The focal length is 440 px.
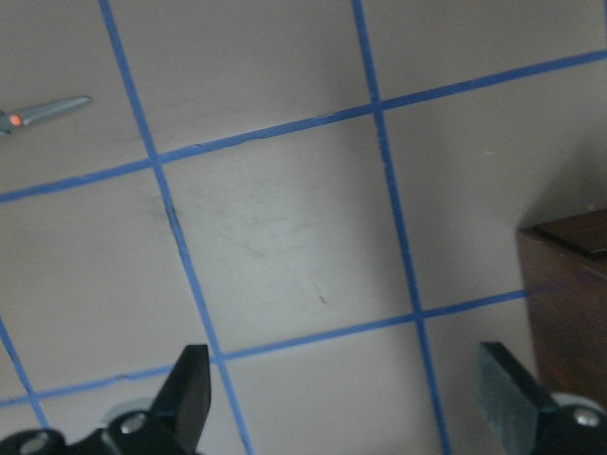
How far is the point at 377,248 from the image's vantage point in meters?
0.47

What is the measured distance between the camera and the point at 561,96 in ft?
1.42

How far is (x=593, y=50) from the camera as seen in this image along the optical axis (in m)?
0.42

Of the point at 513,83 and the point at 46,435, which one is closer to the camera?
the point at 46,435

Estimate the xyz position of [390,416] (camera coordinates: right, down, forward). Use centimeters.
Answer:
(9.5, 21.9, 50.4)

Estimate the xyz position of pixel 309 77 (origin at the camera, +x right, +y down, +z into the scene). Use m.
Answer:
(0.002, -0.149, 0.439)

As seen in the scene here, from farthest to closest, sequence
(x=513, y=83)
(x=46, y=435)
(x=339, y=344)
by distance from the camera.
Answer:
(x=339, y=344), (x=513, y=83), (x=46, y=435)

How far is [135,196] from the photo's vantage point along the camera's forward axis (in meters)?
0.47

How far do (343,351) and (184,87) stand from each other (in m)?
0.33

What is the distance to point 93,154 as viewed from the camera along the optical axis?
0.46m

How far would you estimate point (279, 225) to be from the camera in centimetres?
46.6

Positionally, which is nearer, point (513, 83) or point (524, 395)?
point (524, 395)

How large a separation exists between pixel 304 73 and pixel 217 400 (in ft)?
1.23

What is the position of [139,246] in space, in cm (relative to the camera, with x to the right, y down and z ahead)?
(-18.2, 2.2, 47.6)

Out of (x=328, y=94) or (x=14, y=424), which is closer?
(x=328, y=94)

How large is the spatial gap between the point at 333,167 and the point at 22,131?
328 millimetres

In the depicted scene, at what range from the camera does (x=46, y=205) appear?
1.545 feet

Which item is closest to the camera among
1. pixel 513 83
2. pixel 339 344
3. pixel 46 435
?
pixel 46 435

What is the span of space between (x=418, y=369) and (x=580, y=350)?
162mm

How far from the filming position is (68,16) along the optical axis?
43.4cm

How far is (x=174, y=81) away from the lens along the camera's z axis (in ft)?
1.46

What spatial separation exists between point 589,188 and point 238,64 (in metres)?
0.38

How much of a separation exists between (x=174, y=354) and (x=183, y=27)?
349mm
